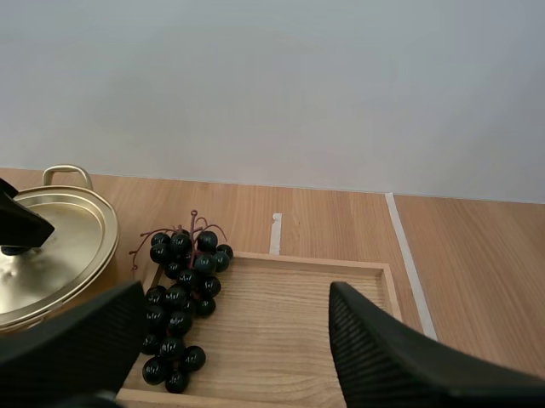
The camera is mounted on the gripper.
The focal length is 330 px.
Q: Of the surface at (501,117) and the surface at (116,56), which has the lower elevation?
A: The surface at (501,117).
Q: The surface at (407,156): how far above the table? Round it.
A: Roughly 7 cm.
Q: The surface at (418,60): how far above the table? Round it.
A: Roughly 19 cm.
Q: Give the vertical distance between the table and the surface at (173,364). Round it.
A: Roughly 3 cm.
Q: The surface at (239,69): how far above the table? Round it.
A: Roughly 17 cm.
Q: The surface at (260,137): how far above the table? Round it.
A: Roughly 8 cm.
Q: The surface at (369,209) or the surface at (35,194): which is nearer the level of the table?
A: The surface at (369,209).
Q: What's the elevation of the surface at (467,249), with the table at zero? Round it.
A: Roughly 0 cm.
